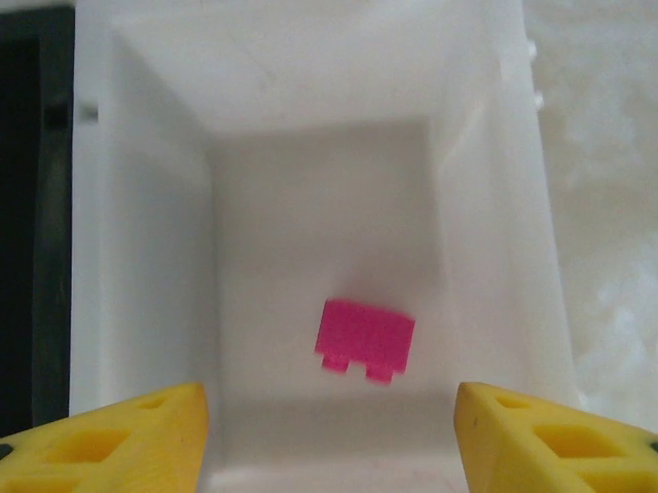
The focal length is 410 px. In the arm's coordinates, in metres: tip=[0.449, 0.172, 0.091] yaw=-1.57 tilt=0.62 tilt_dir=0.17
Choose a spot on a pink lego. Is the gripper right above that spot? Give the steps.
Pink lego: pixel (371, 336)
Going straight down, the gripper lands at: (350, 368)
Gap right in the picture ≈ 0.009 m
Gap up in the picture ≈ 0.012 m
Picture right, in the arm's axes = (cos(yaw), sin(yaw)) = (cos(-1.57), sin(-1.57)) = (0.001, -1.000)
Picture up, in the arm's axes = (-sin(yaw), cos(yaw)) = (1.000, 0.001)
Move = gap right · picture right + gap up · picture up = 0.009 · (0.001, -1.000) + 0.012 · (1.000, 0.001) = (0.012, -0.009) m
Target = tip + move = (0.449, 0.172) + (0.012, -0.009) = (0.461, 0.163) m
Distance to move = √(0.012² + (-0.009)²) = 0.015 m
Lined up (within 0.02 m)? 0.015 < 0.02, so yes
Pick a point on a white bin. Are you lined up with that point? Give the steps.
White bin: pixel (284, 156)
Going straight down, the gripper lands at: (350, 368)
Gap right in the picture ≈ -0.028 m
Gap up in the picture ≈ 0.090 m
Picture right, in the arm's axes = (cos(yaw), sin(yaw)) = (cos(-1.57), sin(-1.57)) = (0.001, -1.000)
Picture up, in the arm's axes = (-sin(yaw), cos(yaw)) = (1.000, 0.001)
Move = gap right · picture right + gap up · picture up = -0.028 · (0.001, -1.000) + 0.090 · (1.000, 0.001) = (0.090, 0.028) m
Target = tip + move = (0.449, 0.172) + (0.090, 0.028) = (0.539, 0.200) m
Distance to move = √(0.090² + 0.028²) = 0.094 m
Lined up (within 0.02 m)? 0.094 ≥ 0.02, so no
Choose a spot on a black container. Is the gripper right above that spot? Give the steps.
Black container: pixel (35, 36)
Going straight down, the gripper lands at: (350, 368)
Gap right in the picture ≈ -0.082 m
Gap up in the picture ≈ 0.098 m
Picture right, in the arm's axes = (cos(yaw), sin(yaw)) = (cos(-1.57), sin(-1.57)) = (0.001, -1.000)
Picture up, in the arm's axes = (-sin(yaw), cos(yaw)) = (1.000, 0.001)
Move = gap right · picture right + gap up · picture up = -0.082 · (0.001, -1.000) + 0.098 · (1.000, 0.001) = (0.098, 0.082) m
Target = tip + move = (0.449, 0.172) + (0.098, 0.082) = (0.547, 0.254) m
Distance to move = √(0.098² + 0.082²) = 0.128 m
Lined up (within 0.02 m)? 0.128 ≥ 0.02, so no
